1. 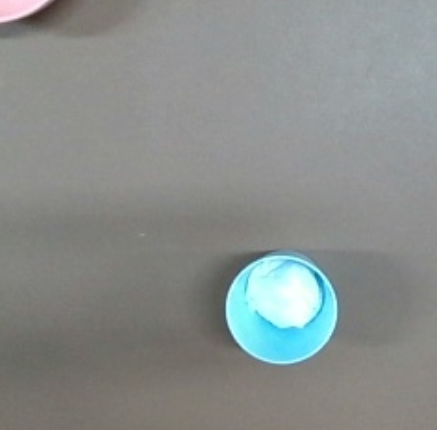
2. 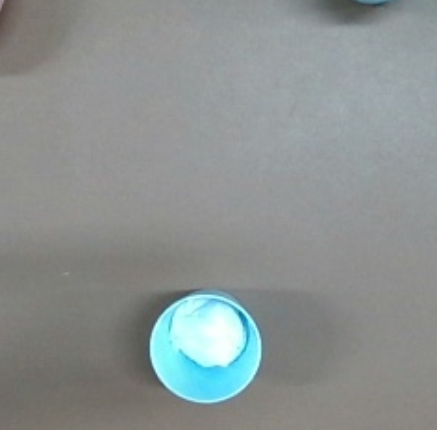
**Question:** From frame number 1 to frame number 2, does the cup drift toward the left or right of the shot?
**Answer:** left

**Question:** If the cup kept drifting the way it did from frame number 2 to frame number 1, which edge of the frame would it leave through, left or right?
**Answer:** right

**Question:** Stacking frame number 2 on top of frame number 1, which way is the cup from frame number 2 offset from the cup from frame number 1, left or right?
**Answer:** left

